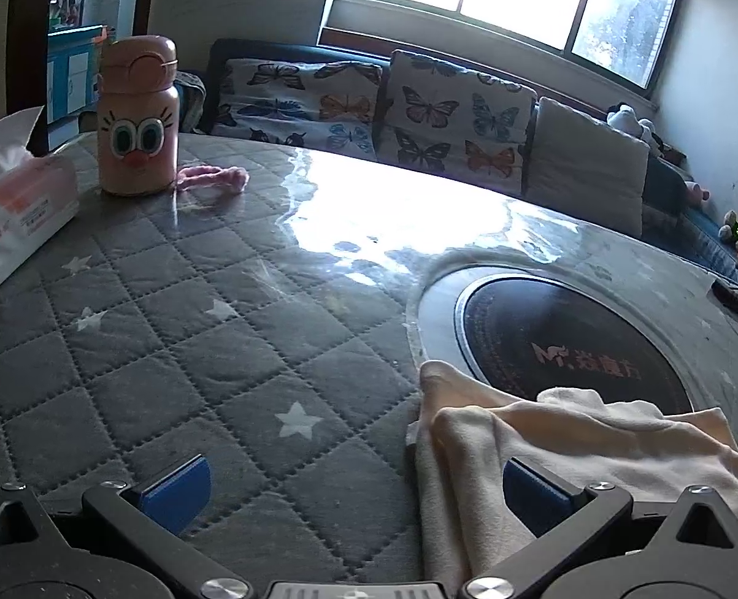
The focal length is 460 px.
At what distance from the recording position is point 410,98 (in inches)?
65.63

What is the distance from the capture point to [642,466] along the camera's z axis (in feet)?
0.76

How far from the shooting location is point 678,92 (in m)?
2.15

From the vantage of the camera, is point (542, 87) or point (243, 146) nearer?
point (243, 146)

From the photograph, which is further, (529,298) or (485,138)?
(485,138)

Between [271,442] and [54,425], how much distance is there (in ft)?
0.38

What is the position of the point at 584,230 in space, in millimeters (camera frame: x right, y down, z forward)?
(309, -106, 603)

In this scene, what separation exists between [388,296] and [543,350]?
0.13m

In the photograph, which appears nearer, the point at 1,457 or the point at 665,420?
the point at 1,457

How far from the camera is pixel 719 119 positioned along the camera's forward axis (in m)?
1.80

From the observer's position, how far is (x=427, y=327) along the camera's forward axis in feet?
1.07

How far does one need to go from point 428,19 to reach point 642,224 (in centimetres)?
155.4

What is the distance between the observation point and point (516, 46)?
7.396 ft

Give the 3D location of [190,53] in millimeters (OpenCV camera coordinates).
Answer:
(-768, -1107, 1696)

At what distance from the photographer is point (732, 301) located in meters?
0.57

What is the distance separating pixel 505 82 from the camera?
165.1cm

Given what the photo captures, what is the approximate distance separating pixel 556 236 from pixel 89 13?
163.92 inches
